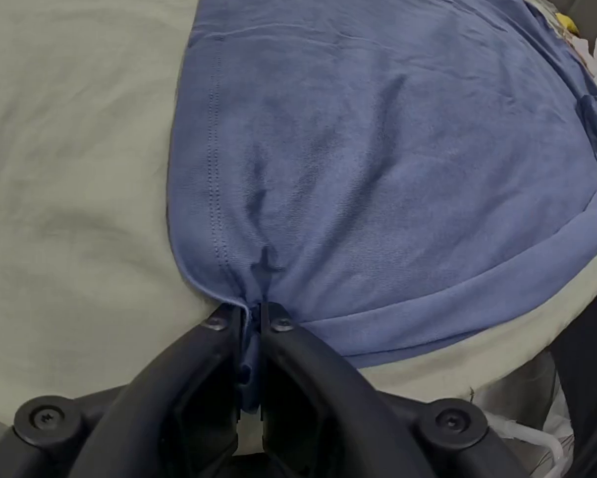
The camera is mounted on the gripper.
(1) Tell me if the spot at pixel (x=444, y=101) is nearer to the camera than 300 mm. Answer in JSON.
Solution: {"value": true}
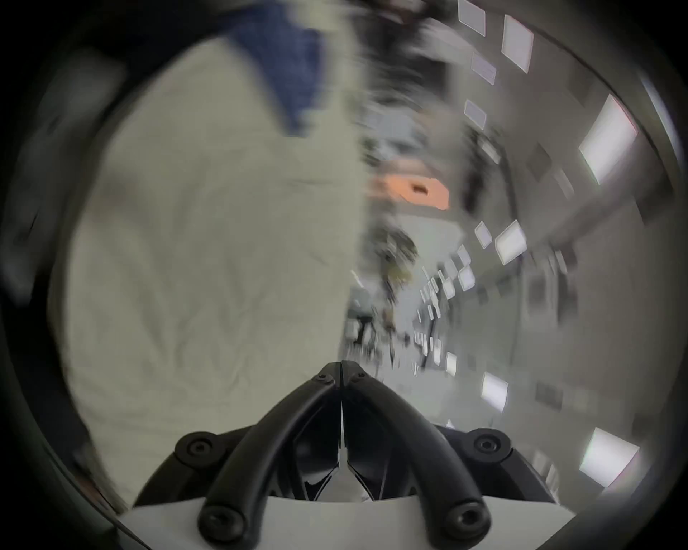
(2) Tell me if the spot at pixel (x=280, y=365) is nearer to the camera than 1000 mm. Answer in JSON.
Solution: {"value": true}
